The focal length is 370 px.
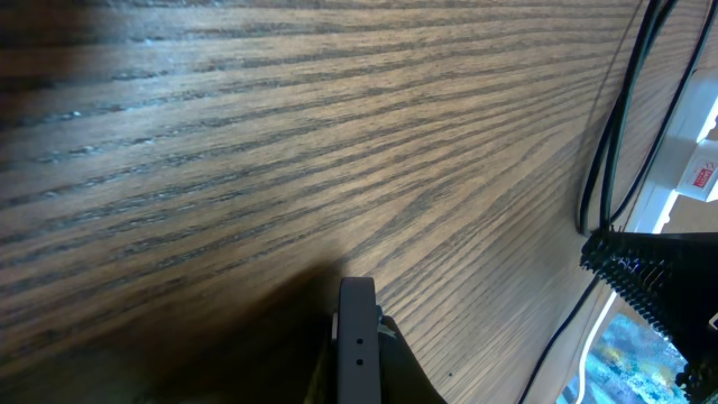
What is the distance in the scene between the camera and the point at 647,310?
203 mm

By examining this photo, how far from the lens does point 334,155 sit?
0.078 m

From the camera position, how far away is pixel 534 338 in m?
0.292

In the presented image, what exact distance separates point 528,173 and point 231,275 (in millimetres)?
131

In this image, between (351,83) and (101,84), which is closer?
(101,84)

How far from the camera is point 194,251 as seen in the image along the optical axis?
0.065 m

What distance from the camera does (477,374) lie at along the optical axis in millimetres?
218

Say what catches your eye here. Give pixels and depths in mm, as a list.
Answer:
- red label (699,168): 329 mm

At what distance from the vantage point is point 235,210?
67mm

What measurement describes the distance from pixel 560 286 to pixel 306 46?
288 millimetres

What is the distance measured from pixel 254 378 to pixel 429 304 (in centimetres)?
7.2

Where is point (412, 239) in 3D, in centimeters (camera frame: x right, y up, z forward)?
(1.6, -1.1, 11.2)

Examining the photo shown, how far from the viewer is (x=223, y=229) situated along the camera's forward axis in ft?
0.221

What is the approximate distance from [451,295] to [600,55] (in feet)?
0.408

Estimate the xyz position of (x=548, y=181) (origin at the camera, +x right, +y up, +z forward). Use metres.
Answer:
(0.091, 0.010, 0.175)

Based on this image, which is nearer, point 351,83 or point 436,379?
point 351,83

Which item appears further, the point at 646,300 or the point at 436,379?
the point at 646,300

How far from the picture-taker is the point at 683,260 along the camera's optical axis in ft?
0.624
